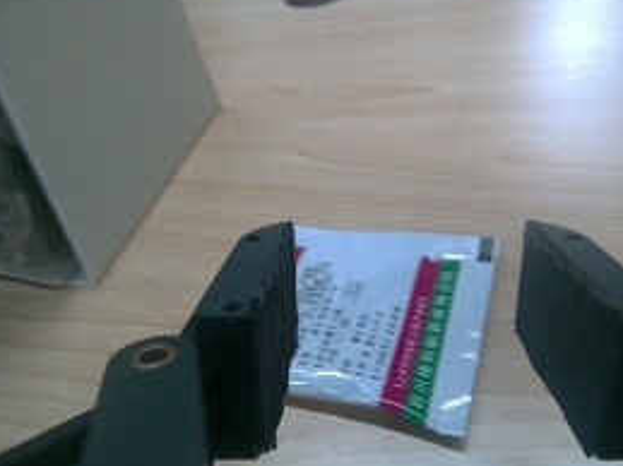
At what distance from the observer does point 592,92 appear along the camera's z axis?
0.747 feet

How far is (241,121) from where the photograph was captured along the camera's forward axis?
0.908ft

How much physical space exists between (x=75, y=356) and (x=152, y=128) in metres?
0.102

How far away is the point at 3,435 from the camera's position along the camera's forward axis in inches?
7.00

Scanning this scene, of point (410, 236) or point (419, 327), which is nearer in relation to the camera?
point (419, 327)

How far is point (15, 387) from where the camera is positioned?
0.625 ft

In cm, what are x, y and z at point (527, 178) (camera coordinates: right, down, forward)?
(8.6, -2.2, 20.1)

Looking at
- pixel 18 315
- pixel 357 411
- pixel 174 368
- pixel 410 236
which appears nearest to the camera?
pixel 174 368

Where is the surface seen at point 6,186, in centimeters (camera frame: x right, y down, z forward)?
(-10.3, -1.6, 18.7)

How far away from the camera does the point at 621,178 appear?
19.0 cm

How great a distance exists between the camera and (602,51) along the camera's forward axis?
0.248 metres

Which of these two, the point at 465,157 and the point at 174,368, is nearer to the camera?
the point at 174,368

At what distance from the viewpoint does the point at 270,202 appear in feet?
0.743

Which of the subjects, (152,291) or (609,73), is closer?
(152,291)

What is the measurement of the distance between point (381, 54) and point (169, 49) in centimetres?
11.5

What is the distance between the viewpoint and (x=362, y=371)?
6.07 inches

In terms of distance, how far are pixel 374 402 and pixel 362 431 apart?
1.0cm

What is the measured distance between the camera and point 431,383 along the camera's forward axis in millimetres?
147

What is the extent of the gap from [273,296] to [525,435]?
9.8 cm

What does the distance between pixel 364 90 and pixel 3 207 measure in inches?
6.67

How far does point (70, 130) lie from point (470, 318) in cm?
15.6

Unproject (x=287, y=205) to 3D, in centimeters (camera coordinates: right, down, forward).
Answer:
(-0.9, -1.2, 22.3)

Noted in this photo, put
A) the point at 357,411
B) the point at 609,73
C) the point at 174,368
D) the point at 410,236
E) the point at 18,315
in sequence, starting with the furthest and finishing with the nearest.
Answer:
the point at 609,73 > the point at 18,315 > the point at 410,236 > the point at 357,411 > the point at 174,368
